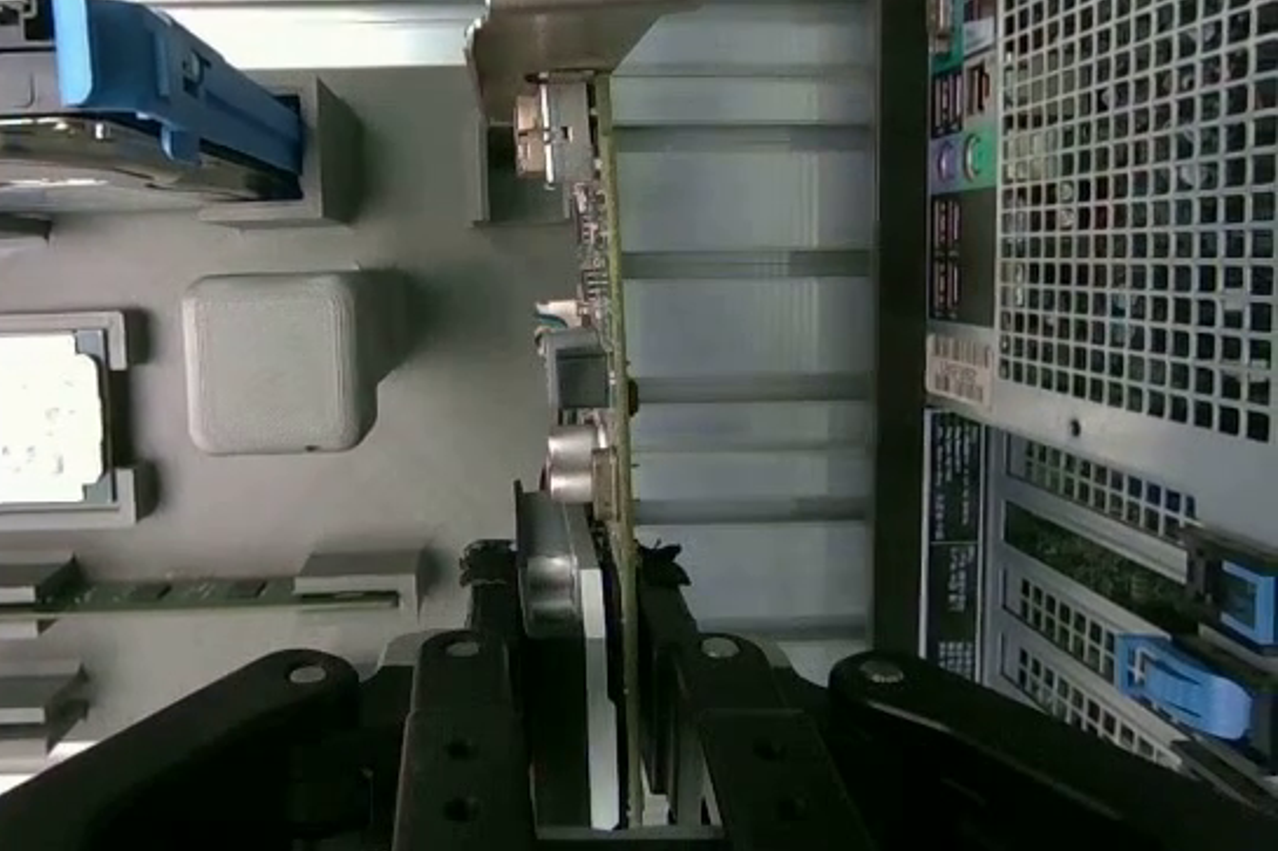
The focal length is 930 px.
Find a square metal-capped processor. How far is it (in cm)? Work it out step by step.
Pixel: (36, 378)
Opposite edges: (35, 315), (50, 528)
Size in pixels = √((50 − 35)² + (528 − 315)²) = 214 px
True size ≈ 6.3 cm
Distance = focal length × true size ÷ size in pixels = 930 × 6.3 ÷ 214 = 27.4 cm
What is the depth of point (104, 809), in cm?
7.6
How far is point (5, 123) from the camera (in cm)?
13.4
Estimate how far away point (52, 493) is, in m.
0.270
